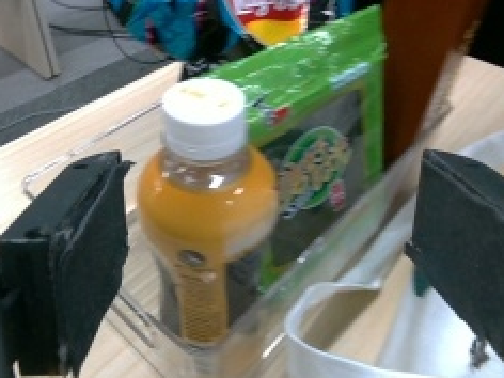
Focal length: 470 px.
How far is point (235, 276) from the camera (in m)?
0.19
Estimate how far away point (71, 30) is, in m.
1.99
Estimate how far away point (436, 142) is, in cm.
42.4
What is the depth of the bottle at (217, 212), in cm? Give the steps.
Real span ≈ 5.4 cm
Edge pixels: (139, 212), (276, 212)
Span in the image = 276 - 139 = 137 px
Depth = focal length × real span / span in the image = 470 × 5.4 / 137 = 18.5 cm
